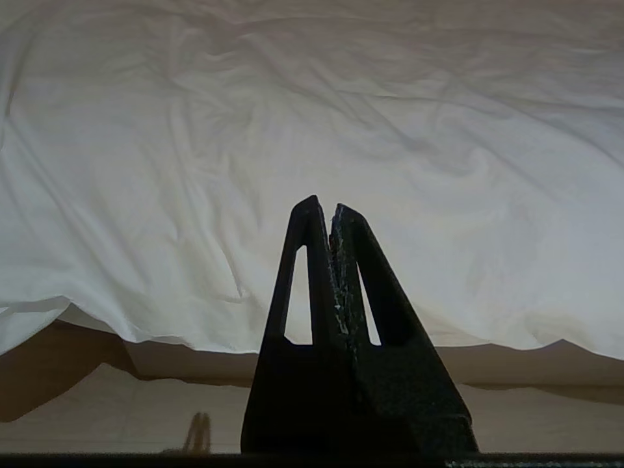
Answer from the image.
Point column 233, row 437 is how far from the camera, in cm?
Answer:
around 74.9 centimetres
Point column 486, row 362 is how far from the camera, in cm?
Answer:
around 77.1 centimetres
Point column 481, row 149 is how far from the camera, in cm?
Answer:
around 43.1 centimetres
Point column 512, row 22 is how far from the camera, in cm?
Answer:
around 70.4 centimetres
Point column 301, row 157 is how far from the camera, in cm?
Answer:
around 42.6 centimetres
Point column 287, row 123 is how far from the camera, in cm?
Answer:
around 43.9 centimetres
